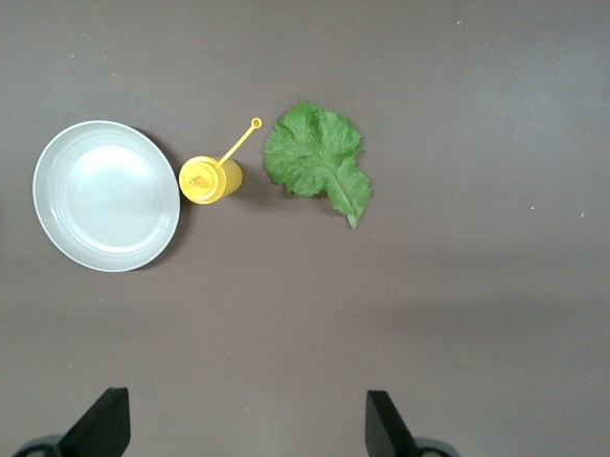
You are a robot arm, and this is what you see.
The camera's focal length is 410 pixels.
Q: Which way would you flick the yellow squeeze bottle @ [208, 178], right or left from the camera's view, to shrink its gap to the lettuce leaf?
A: right
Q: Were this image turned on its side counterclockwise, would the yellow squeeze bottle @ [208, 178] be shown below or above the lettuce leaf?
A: below
